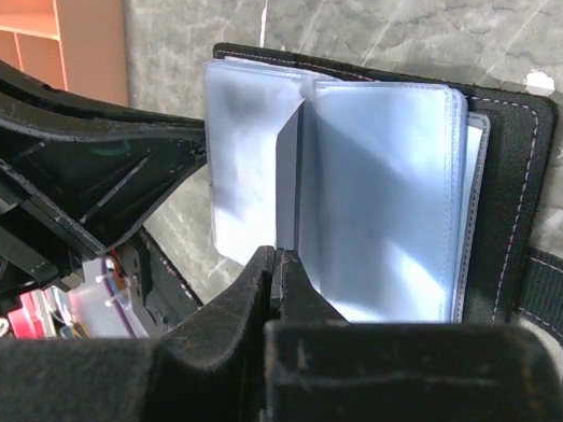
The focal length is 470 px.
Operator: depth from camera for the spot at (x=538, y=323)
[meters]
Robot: Its depth is about 0.127m.
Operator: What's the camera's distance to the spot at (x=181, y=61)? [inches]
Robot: I'd estimate 10.4in.
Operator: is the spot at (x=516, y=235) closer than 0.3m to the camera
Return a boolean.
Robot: True
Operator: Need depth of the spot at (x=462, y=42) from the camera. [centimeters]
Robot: Looks like 12.5cm.
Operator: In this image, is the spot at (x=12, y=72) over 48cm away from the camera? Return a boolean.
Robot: False
